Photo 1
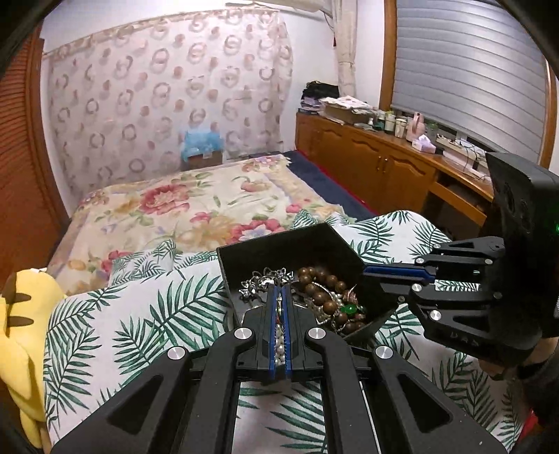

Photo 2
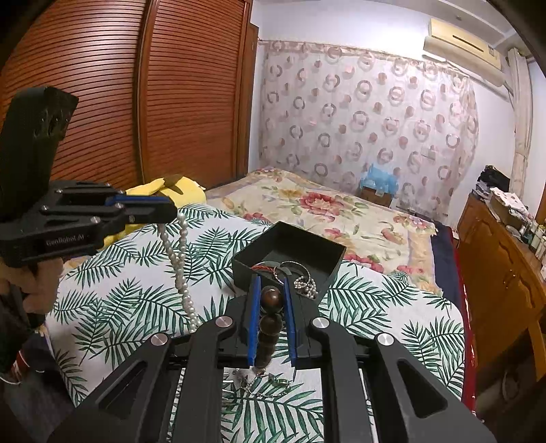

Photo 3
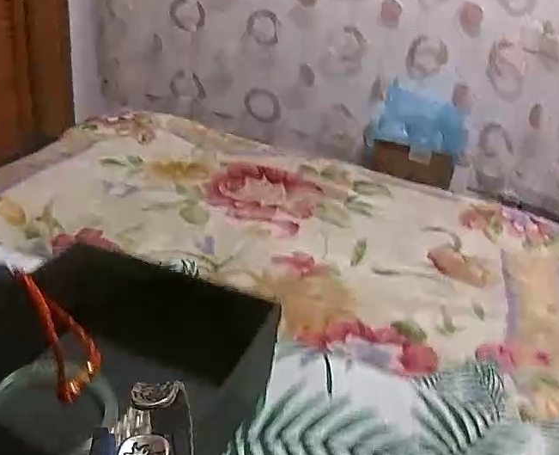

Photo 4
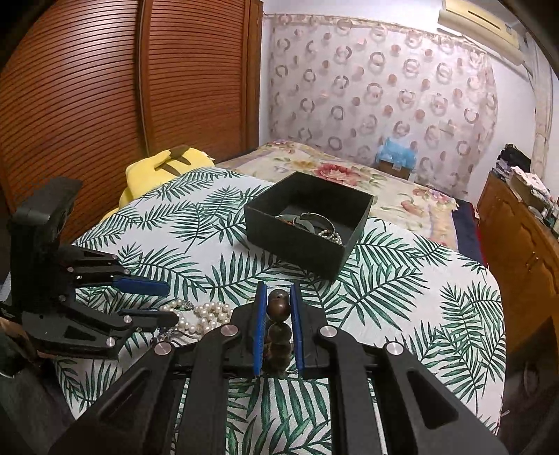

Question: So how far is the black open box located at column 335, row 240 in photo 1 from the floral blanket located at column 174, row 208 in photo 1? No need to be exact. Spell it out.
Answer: Eighty-three centimetres

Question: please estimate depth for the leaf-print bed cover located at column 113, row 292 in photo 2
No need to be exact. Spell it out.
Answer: Twenty-six centimetres

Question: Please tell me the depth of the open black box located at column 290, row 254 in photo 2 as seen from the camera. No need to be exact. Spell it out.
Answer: Thirty-seven centimetres

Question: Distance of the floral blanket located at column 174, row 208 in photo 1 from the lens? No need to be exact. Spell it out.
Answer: Eighty-seven centimetres

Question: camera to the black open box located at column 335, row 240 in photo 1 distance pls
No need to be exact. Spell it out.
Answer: Twenty-three centimetres

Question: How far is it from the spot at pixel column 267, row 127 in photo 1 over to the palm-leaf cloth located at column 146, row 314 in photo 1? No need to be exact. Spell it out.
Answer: Two hundred six centimetres

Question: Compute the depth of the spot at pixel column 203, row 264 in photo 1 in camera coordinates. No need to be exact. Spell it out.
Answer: Twenty-five centimetres

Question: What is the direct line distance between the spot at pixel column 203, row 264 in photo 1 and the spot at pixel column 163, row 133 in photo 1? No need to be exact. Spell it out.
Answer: One hundred eighty-two centimetres

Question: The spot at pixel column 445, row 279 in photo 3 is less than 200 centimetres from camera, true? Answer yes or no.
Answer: Yes

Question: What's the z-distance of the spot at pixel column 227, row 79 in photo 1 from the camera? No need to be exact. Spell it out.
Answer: One hundred forty-seven centimetres

